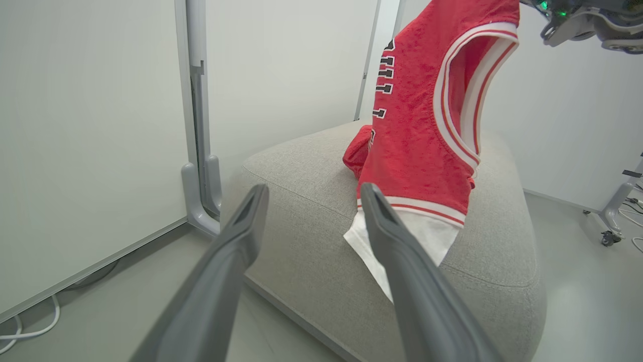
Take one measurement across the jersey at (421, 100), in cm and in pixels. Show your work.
Real size ≈ 12.6 cm
Edges: (375, 92), (481, 112)
Size in pixels = √((481 − 375)² + (112 − 92)²) = 108 px
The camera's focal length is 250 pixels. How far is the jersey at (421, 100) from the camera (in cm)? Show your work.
Distance = focal length × real size / size in pixels = 250 × 12.6 / 108 = 29.2 cm
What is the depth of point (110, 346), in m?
0.451
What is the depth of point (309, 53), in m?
0.943
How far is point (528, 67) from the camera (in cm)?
103.4
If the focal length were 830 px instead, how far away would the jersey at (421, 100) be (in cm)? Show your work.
Distance = focal length × real size / size in pixels = 830 × 12.6 / 108 = 96.8 cm
